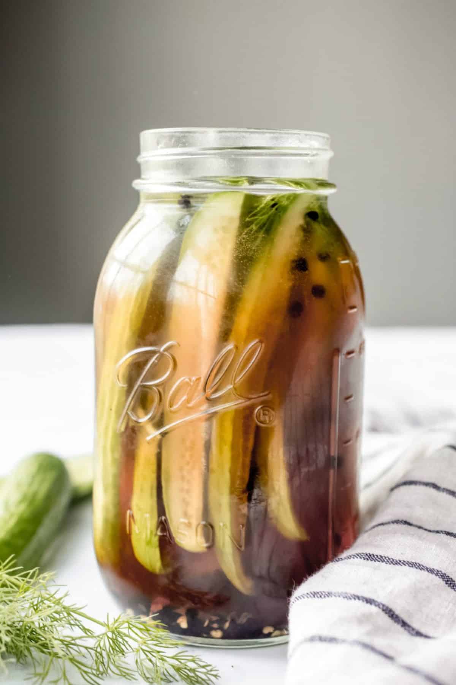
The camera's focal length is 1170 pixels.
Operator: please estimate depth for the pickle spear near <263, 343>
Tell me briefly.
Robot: Roughly 38.6 cm from the viewpoint.
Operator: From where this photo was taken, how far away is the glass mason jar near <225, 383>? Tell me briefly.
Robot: 38.7 cm or so.
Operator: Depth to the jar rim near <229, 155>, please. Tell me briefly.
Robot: 39.6 cm, roughly.
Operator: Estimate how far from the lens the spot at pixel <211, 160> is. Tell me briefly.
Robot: I'd estimate 39.8 cm.
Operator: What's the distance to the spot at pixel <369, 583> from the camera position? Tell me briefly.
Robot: I'd estimate 37.1 cm.
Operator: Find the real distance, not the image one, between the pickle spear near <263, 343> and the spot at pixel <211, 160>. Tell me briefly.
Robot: Around 6.6 cm.
